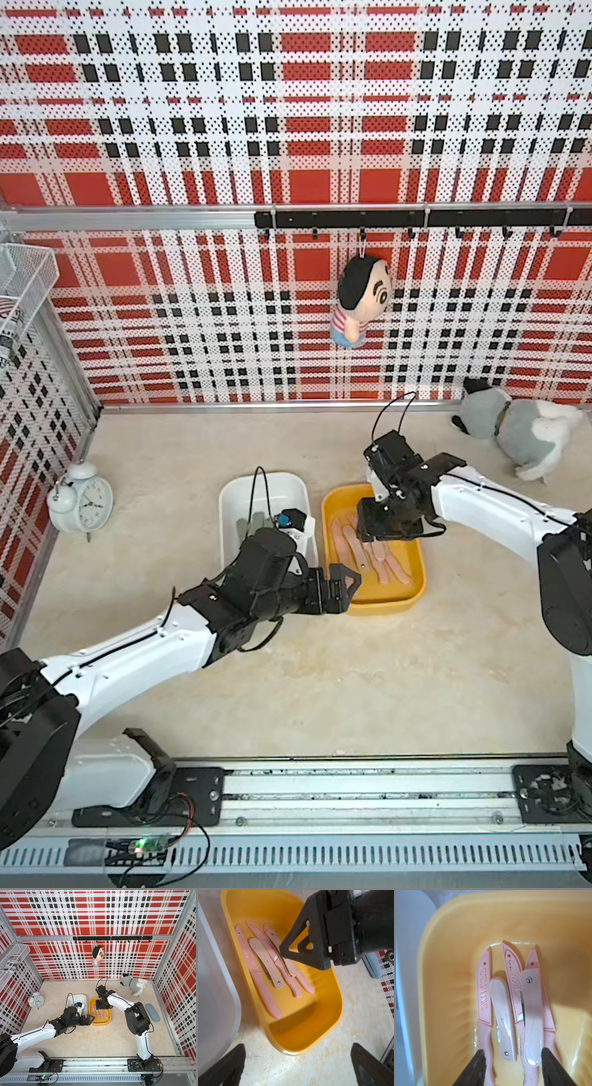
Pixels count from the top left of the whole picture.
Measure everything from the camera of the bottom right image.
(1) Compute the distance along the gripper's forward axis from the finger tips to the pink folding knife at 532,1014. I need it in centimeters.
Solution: 5.1
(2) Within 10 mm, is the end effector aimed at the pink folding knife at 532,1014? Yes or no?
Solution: no
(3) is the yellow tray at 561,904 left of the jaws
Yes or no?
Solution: no
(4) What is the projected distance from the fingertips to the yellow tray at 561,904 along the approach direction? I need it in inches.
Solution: 1.1
